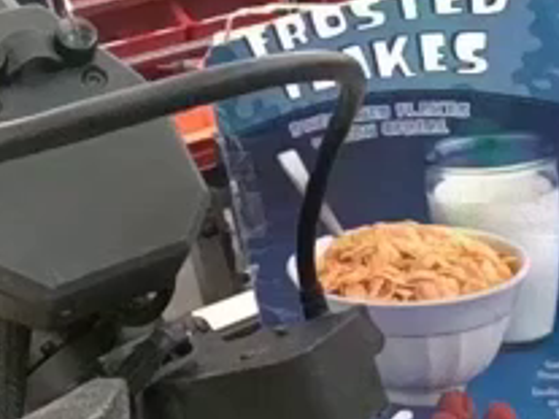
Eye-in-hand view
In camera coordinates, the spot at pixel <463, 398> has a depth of 43.7 cm.
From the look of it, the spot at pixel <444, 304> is 42.6 cm from the camera.
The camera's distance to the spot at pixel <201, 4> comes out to 407.2 cm.
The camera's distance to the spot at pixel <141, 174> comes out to 22.6 cm.
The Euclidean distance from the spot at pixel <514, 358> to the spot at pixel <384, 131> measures 12.7 cm.
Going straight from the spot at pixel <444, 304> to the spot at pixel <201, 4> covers 380.1 cm.
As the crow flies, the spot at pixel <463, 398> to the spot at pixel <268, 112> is 17.7 cm.
